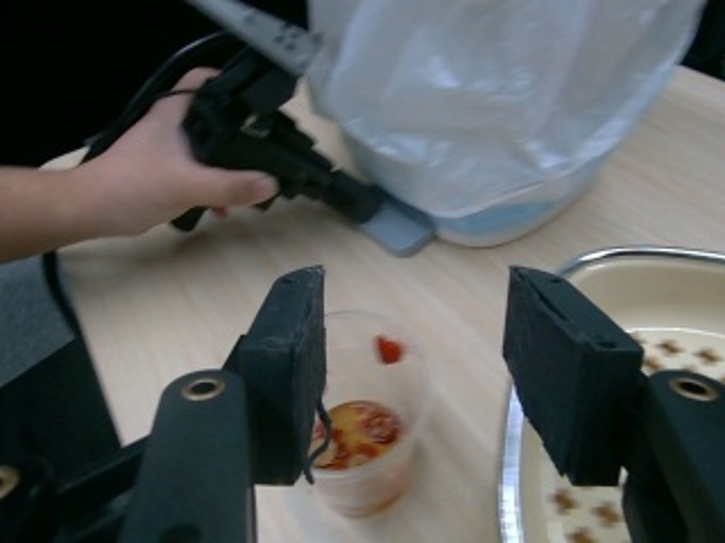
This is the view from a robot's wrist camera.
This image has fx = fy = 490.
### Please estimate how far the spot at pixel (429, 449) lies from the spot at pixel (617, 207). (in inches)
About 9.5 inches.

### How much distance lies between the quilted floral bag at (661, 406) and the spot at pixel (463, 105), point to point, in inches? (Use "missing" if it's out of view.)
missing

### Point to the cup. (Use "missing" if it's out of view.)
(365, 435)

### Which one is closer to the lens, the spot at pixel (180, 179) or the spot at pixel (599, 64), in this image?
It's the spot at pixel (599, 64).

